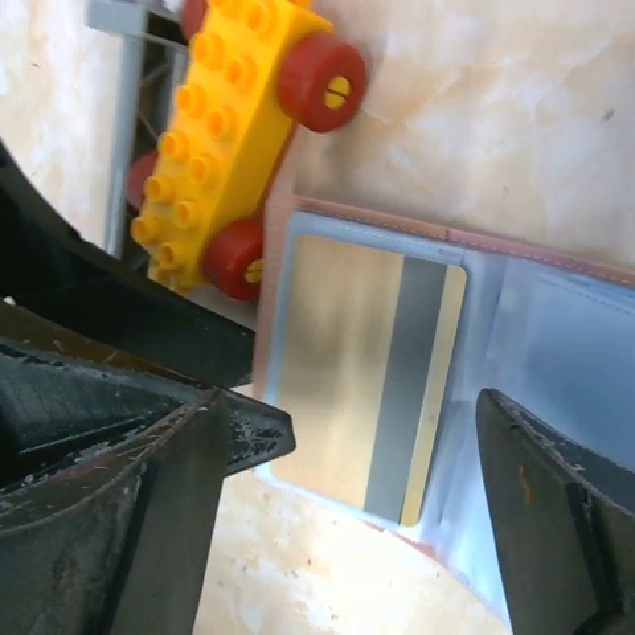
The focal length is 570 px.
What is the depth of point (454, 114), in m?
0.165
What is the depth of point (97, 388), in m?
0.139
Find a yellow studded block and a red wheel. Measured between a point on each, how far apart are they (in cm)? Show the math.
Yellow studded block: at (225, 138), depth ≈ 17.3 cm
Red wheel: at (323, 78), depth ≈ 16.2 cm
Gap across the image ≈ 3.3 cm
Depth gap = 17.3 − 16.2 = 1.1 cm
Straight-line distance = √(gap across the image² + depth gap²) = √(3.3² + 1.1²) = 3.5 cm
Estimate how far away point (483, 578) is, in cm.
16.5
